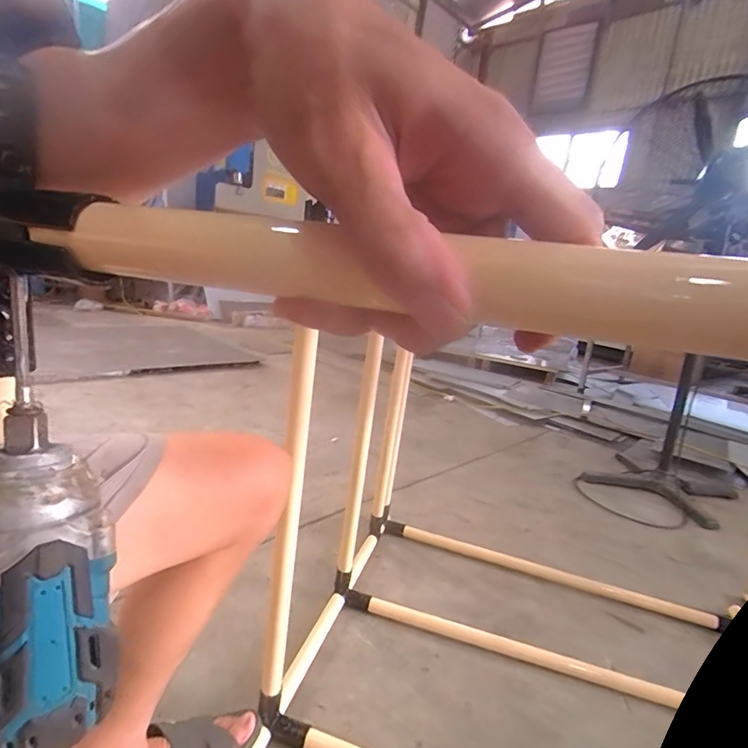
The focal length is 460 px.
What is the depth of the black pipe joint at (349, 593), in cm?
95.3
